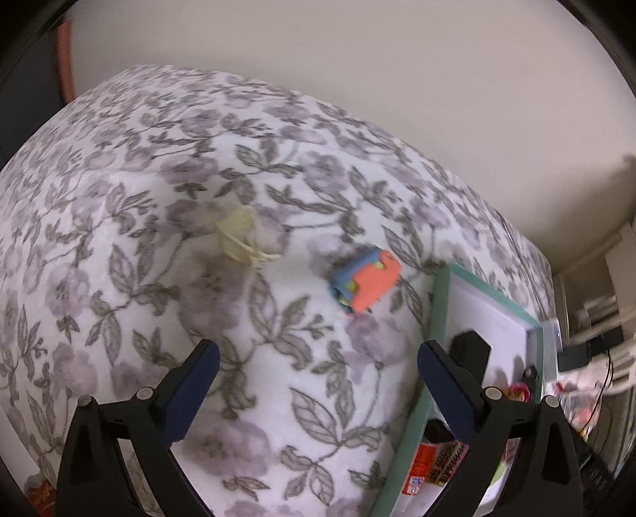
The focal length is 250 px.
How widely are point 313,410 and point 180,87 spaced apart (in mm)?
566

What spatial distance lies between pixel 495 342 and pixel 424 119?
1.254 feet

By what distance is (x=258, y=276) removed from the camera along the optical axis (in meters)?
0.209

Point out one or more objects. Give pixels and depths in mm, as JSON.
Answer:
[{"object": "cream hair clip", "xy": [243, 241], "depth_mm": 168}, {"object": "teal-rimmed box", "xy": [437, 318], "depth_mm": 218}]

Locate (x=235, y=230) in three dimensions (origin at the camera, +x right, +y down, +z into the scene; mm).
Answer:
(-59, -30, 167)

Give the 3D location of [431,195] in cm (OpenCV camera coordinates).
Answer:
(17.3, -11.7, 32.9)

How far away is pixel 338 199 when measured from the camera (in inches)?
10.71

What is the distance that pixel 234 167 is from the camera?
0.838ft

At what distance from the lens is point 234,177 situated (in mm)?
248

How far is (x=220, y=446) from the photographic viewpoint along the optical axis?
0.464 feet

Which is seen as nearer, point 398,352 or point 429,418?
point 429,418

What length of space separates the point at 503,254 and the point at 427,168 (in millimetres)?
199

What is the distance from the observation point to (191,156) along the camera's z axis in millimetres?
249

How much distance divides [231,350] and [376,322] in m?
0.131

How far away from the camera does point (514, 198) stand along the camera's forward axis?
0.370 meters

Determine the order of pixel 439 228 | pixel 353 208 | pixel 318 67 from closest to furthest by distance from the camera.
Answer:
pixel 353 208
pixel 439 228
pixel 318 67

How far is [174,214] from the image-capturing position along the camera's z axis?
0.211 metres

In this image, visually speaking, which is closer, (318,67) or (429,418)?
(429,418)
